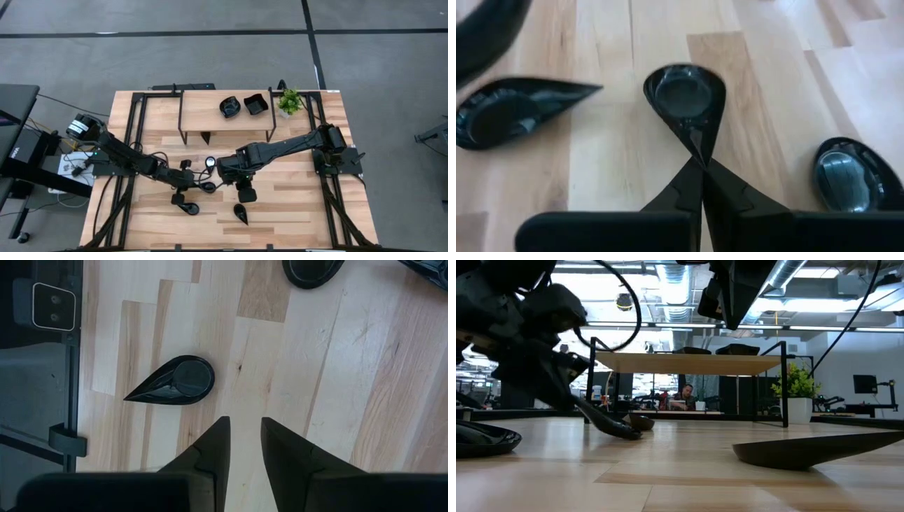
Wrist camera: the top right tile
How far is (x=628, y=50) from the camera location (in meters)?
0.17

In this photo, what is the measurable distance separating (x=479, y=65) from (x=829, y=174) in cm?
20.0

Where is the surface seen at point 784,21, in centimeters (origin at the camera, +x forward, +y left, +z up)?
(19.2, -8.8, 9.1)

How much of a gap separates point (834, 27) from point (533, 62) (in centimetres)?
24.6

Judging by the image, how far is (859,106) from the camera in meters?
0.16

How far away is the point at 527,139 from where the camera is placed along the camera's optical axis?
0.475ft

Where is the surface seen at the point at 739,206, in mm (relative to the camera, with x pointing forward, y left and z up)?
(61, -16, -21)

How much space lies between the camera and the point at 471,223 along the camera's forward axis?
124mm

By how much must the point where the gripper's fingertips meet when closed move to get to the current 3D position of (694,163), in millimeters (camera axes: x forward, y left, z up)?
(-14, 5, 4)

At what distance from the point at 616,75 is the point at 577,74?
29 mm

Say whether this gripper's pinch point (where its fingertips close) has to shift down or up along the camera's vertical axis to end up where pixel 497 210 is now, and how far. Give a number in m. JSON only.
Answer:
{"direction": "down", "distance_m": 0.028}

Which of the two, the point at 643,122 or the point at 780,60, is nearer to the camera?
the point at 643,122

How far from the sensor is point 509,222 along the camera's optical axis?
12.5 cm

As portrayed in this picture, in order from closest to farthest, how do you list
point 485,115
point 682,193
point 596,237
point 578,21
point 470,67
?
1. point 596,237
2. point 682,193
3. point 470,67
4. point 485,115
5. point 578,21

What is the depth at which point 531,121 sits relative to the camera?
5.40 inches

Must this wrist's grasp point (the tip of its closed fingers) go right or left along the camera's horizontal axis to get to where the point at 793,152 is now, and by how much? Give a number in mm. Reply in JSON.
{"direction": "right", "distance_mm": 62}

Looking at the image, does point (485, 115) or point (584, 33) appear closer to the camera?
point (485, 115)

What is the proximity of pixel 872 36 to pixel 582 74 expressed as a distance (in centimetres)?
23.8

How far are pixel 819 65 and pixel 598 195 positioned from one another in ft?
0.60

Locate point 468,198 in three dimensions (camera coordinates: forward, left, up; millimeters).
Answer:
(129, 122, -40)

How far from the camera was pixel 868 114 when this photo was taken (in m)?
0.16

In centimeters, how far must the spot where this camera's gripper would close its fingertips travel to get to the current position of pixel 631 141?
5.7

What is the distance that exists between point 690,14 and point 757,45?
62 mm

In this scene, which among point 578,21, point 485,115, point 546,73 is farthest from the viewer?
point 578,21

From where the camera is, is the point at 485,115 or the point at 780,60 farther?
the point at 780,60

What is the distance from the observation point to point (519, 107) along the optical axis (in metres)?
0.14

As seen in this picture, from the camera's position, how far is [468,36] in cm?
11.4
